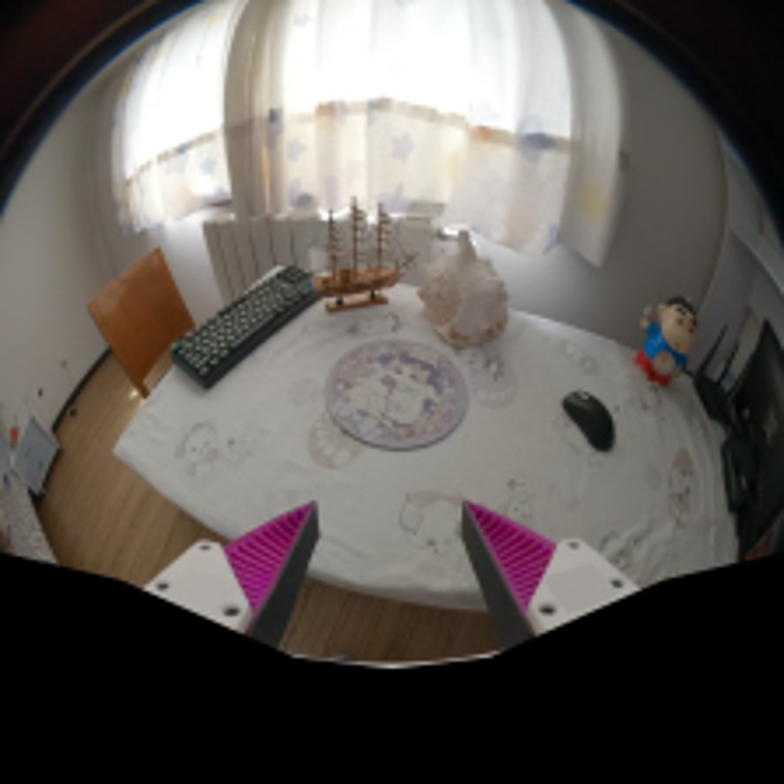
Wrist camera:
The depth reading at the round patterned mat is 46.8 centimeters.
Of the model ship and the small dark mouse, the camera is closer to the small dark mouse.
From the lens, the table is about 37.1 centimeters away.
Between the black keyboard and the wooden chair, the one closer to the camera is the black keyboard.
